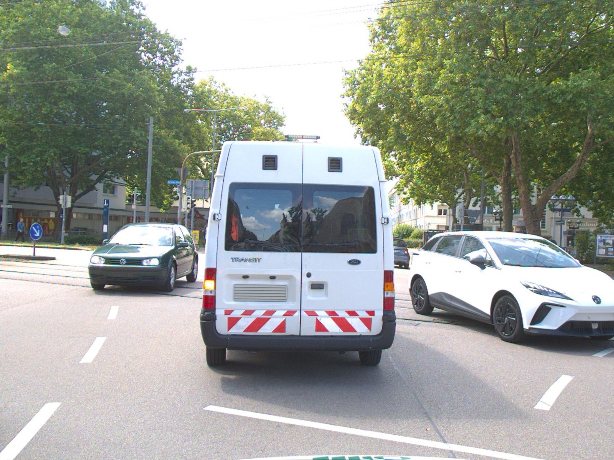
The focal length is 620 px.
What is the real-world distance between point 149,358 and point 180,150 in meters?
43.6

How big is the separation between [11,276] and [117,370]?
11.2 meters

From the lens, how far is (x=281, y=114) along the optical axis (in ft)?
260

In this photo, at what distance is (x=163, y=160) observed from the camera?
5033cm

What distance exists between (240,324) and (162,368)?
929mm

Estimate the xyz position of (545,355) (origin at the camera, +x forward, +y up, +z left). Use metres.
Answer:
(7.69, -1.51, -2.99)

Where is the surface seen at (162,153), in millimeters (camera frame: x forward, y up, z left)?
(49467, 5793, 11388)

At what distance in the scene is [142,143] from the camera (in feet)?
157

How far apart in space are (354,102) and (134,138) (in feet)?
68.9

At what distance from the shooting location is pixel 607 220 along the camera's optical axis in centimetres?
4557

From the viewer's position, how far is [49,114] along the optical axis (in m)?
44.5

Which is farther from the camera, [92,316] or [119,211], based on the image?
[119,211]

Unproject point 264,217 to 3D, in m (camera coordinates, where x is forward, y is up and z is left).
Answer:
(8.29, 0.16, 0.56)

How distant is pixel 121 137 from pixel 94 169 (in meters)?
17.8

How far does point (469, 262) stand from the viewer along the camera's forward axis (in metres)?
9.56

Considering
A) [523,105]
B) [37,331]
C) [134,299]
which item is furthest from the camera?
[523,105]

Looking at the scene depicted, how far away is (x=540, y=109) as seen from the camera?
27792 millimetres

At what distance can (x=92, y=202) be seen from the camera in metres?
74.5

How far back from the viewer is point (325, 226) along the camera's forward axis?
847 centimetres

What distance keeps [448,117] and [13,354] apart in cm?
2430

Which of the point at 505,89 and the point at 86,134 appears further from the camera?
the point at 86,134

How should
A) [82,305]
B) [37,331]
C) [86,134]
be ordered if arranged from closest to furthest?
[37,331], [82,305], [86,134]
